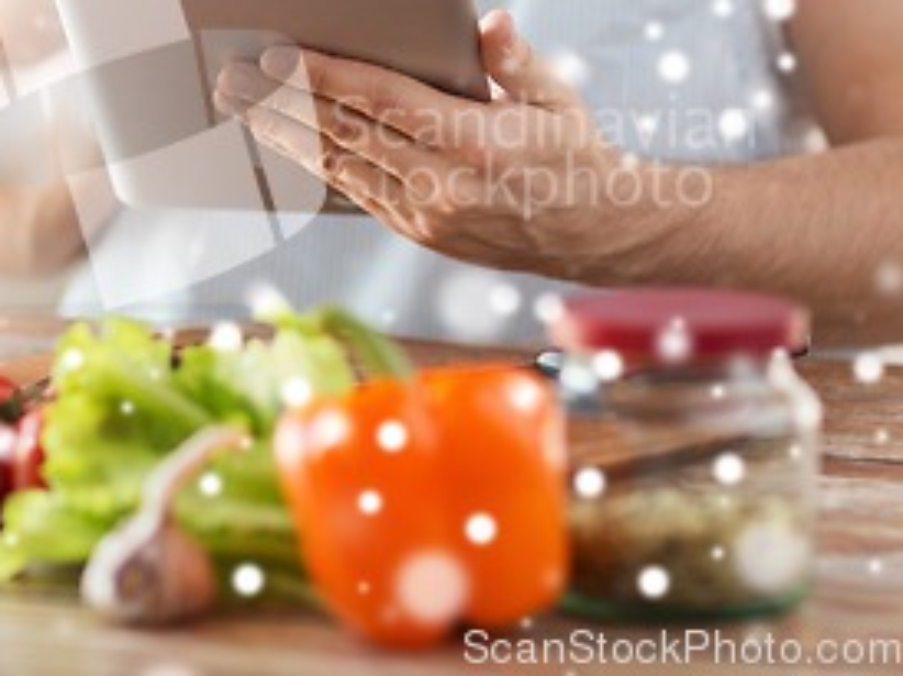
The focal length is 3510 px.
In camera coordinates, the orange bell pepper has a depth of 1057 millimeters.
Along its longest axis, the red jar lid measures 76 millimeters.
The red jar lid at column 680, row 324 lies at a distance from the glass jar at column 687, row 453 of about 59 millimeters.
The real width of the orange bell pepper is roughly 94 millimeters.
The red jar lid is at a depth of 1047 millimeters.
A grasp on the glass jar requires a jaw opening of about 75 millimeters.
